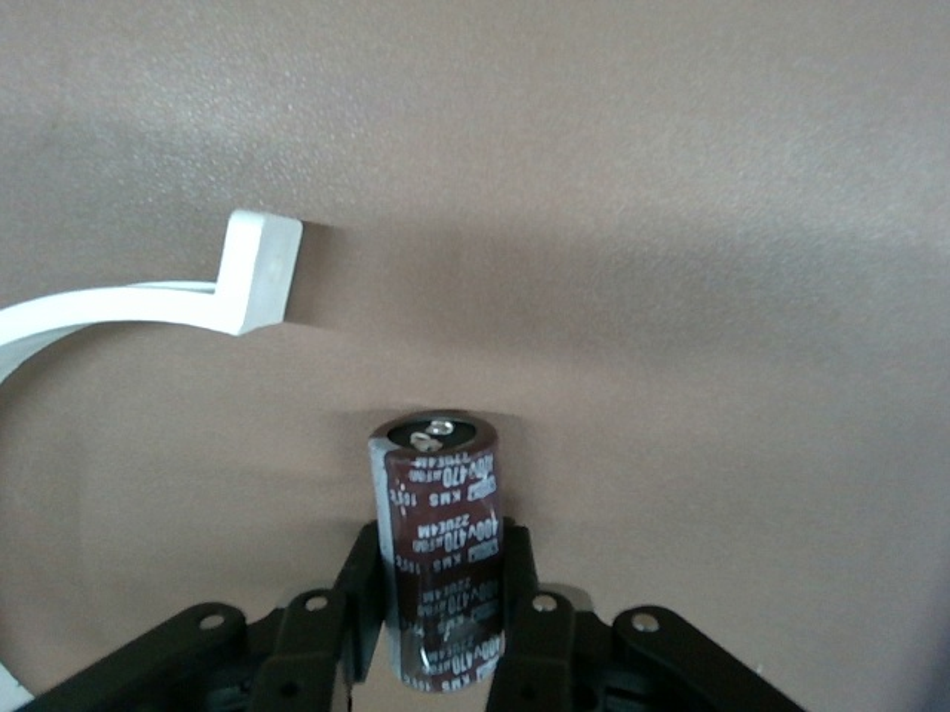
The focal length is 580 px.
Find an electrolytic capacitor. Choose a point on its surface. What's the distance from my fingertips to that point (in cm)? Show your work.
Where the fingertips would meet: pixel (443, 579), depth ≈ 16.4 cm
Electrolytic capacitor: pixel (437, 512), depth ≈ 12.7 cm
Ahead = object depth − fingertip depth = 12.7 − 16.4 = -3.7 cm
Right of the fingertips ≈ 0.1 cm
Down from the fingertips ≈ -2.9 cm
Straight-line distance = √(ahead² + right² + down²) = √((-3.7)² + 0.1² + (-2.9)²) = 4.7 cm
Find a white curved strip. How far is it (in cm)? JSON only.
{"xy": [239, 281], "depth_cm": 11.5}
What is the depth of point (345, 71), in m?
0.129
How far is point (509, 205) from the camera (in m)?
0.137
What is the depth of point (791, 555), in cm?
16.4
